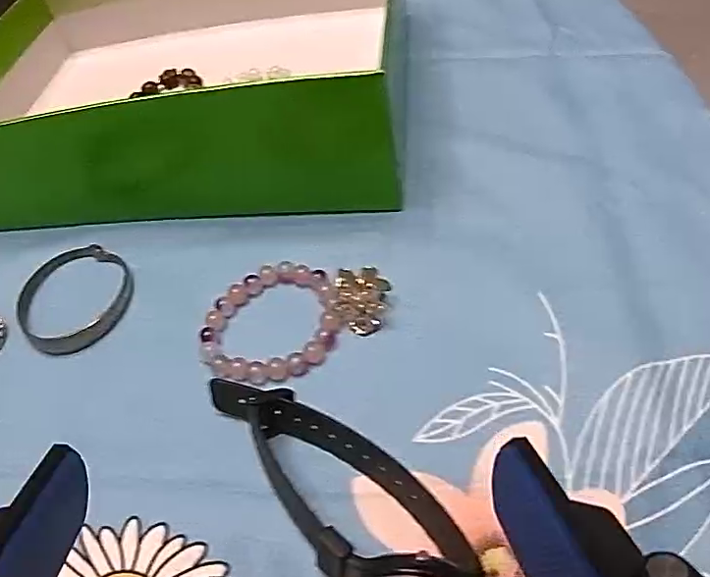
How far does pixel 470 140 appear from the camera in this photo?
0.296 metres

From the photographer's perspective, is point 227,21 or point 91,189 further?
point 227,21

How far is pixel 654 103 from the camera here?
0.300 metres

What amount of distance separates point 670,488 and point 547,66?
0.830 ft

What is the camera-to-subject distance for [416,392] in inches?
8.34

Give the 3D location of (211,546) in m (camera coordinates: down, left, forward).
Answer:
(0.085, 0.046, 0.183)

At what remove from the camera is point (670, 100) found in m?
0.301

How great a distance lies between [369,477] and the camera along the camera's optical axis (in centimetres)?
19.3

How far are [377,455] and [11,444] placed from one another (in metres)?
0.150

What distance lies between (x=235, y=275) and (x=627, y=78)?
253mm

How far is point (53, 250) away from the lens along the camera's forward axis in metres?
0.285

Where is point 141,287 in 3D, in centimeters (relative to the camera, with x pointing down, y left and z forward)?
(-0.1, 9.6, 26.1)

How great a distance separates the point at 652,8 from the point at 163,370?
153.9 centimetres

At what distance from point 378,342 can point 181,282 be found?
0.309 ft

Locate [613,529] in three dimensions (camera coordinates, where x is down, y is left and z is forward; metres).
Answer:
(0.037, -0.041, 0.083)

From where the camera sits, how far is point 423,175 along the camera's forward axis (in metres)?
0.284

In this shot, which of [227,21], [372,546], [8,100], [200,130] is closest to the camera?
[372,546]

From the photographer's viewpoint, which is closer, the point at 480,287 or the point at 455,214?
the point at 480,287

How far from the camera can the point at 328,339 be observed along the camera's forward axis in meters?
0.229

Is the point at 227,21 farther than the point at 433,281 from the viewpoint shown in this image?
Yes

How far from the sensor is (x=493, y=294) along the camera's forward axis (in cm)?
23.4

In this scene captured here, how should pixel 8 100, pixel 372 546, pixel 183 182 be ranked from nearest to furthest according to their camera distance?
pixel 372 546 → pixel 183 182 → pixel 8 100

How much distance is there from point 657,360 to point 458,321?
3.11 inches
